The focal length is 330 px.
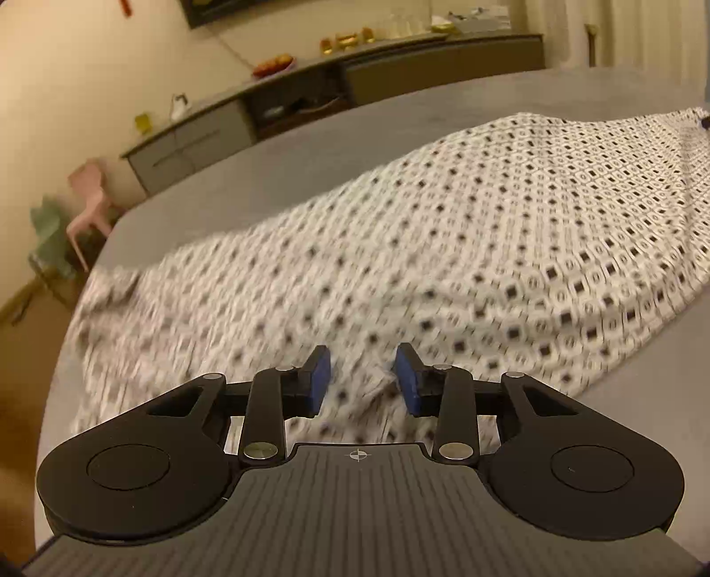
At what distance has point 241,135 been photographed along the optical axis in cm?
136.6

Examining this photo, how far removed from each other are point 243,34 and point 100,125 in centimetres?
97.7

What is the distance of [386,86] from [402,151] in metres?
1.29

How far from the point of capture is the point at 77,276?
1481 mm

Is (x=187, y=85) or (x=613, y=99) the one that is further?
(x=187, y=85)

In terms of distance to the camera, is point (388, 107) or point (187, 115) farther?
point (187, 115)

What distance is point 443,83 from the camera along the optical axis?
1.41m

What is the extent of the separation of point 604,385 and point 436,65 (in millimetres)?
1653

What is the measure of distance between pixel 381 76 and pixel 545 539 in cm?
162.8

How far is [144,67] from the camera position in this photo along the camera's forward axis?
1.21 m

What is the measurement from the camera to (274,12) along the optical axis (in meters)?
1.25

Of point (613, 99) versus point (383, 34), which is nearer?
point (613, 99)

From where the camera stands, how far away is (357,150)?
0.36 meters

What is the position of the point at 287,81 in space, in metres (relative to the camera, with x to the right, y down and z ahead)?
(-0.385, -1.013, 1.434)

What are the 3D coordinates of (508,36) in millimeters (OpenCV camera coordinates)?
(779, -1309, 1293)

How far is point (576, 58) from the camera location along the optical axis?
132.6 centimetres

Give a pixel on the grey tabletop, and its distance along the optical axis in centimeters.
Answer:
(309, 155), 39.0 centimeters

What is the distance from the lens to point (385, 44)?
129.9 centimetres
